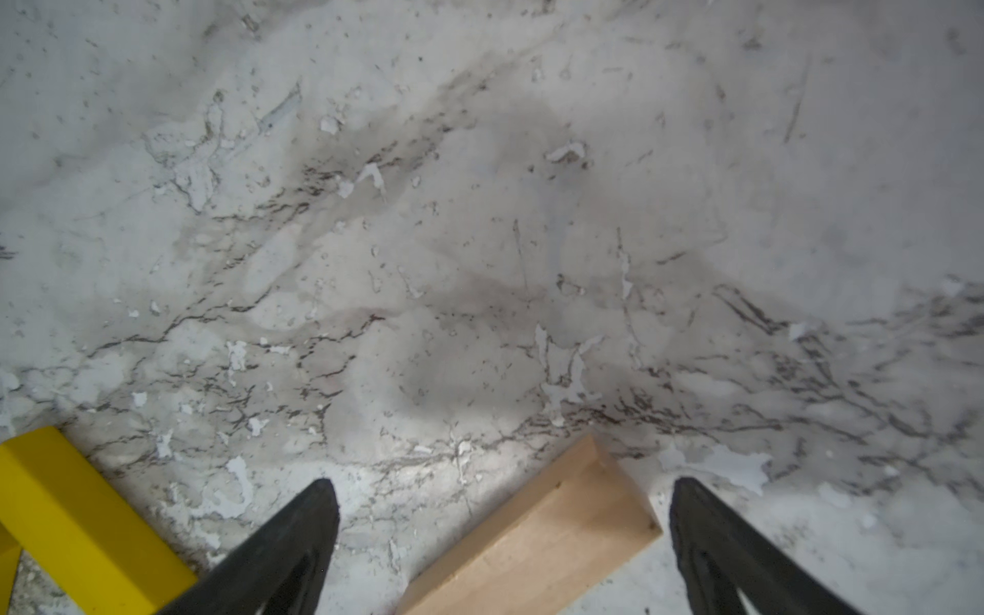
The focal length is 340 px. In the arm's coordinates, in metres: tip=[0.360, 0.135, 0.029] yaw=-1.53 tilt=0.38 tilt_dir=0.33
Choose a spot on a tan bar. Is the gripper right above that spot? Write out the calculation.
Tan bar: at (538, 532)
Where the gripper would land: (503, 457)
Offset right in the picture ≈ 0.012 m
Offset up in the picture ≈ -0.012 m
Picture right, in the arm's axes = (cos(yaw), sin(yaw)) = (cos(-1.53), sin(-1.53)) = (0.041, -0.999)
Picture up, in the arm's axes = (-sin(yaw), cos(yaw)) = (0.999, 0.041)
Move = offset right · picture right + offset up · picture up = 0.012 · (0.041, -0.999) + (-0.012) · (0.999, 0.041) = (-0.011, -0.012) m
Target = tip + move = (0.360, 0.135) + (-0.011, -0.012) = (0.349, 0.123) m
Distance to move = √((-0.011)² + (-0.012)²) = 0.016 m
Lined up (within 0.02 m)? 0.016 < 0.02, so yes
